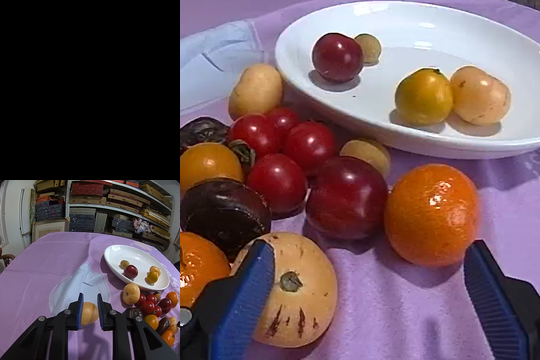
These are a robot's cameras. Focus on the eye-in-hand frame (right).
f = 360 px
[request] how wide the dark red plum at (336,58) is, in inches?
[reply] I'd say 1.5 inches.
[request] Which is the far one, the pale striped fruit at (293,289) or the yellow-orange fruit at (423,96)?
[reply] The yellow-orange fruit is further away.
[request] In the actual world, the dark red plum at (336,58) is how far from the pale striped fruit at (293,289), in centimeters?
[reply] Estimated: 18.4 centimeters.
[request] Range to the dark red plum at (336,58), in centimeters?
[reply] Estimated at 25.7 centimeters.
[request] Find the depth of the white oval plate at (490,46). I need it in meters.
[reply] 0.350 meters from the camera.
